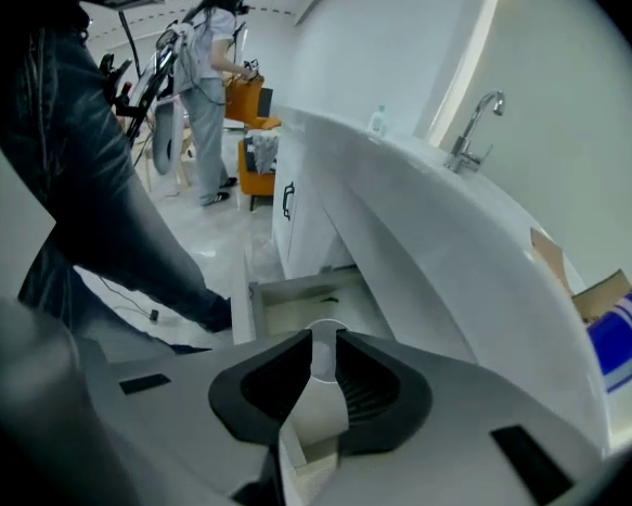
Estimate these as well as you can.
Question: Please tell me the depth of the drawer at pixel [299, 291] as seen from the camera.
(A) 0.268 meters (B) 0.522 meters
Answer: (A) 0.268 meters

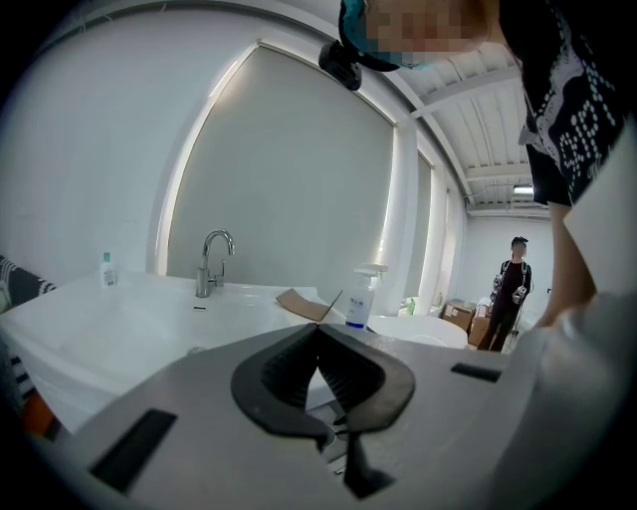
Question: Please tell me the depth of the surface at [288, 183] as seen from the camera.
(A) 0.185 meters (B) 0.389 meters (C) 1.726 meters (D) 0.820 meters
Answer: (D) 0.820 meters

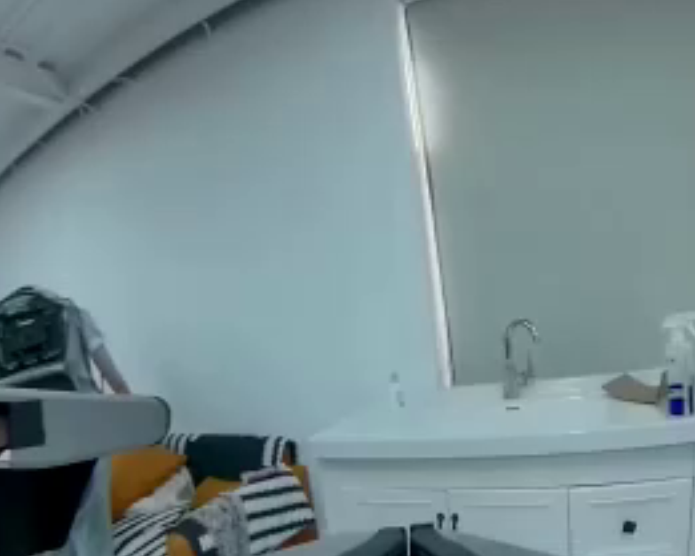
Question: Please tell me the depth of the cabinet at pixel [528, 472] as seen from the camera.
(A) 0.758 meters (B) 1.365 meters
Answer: (A) 0.758 meters

